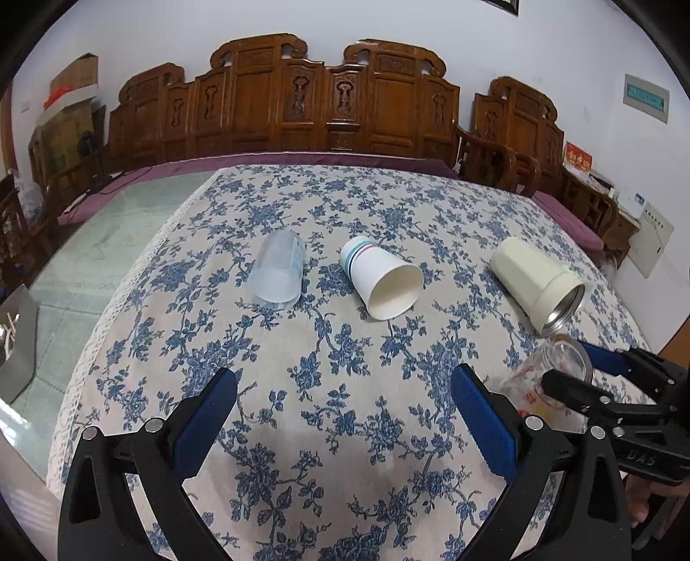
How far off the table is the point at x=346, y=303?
Its height is 0.0 cm.
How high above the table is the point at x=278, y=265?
It's 4.4 cm up.
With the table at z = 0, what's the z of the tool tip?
I'd estimate 10.4 cm.
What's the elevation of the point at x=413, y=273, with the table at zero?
Its height is 5.1 cm.
